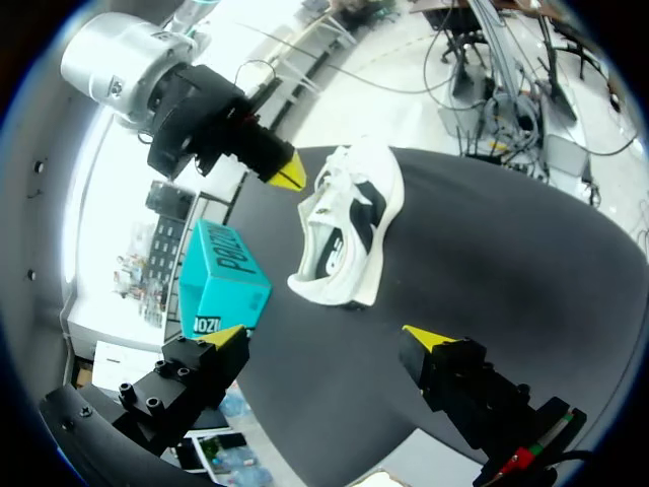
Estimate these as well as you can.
In this image, the depth of the spot at (x=349, y=294) is roughly 0.28 metres.
Relative to the camera, the spot at (x=439, y=236) sits at a depth of 0.26 metres.
The direct distance between the spot at (x=182, y=230) and the spot at (x=390, y=354) works out to 2.77 metres.
